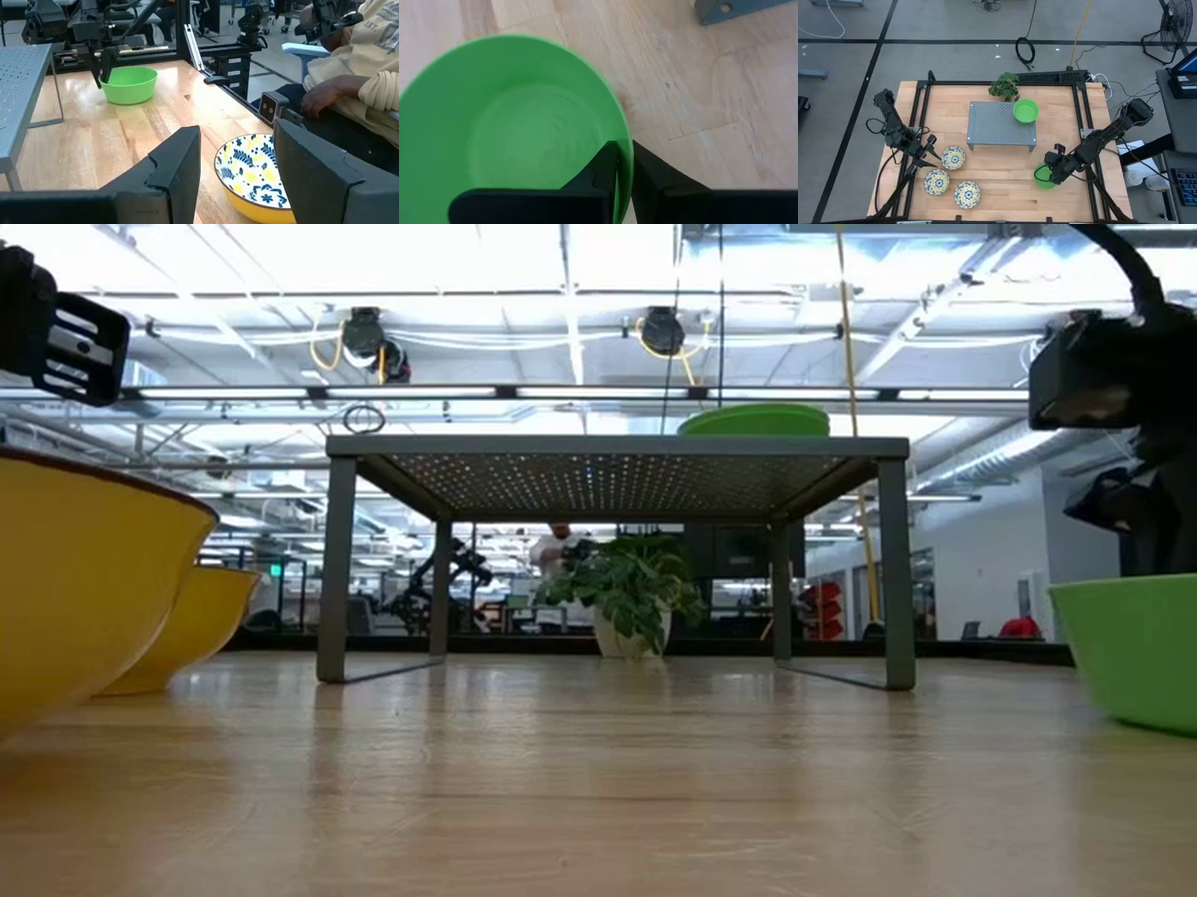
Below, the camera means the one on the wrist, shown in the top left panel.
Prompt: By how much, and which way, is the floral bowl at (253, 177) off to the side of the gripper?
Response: right: 4.4 cm

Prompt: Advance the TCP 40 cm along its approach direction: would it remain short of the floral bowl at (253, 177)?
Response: no

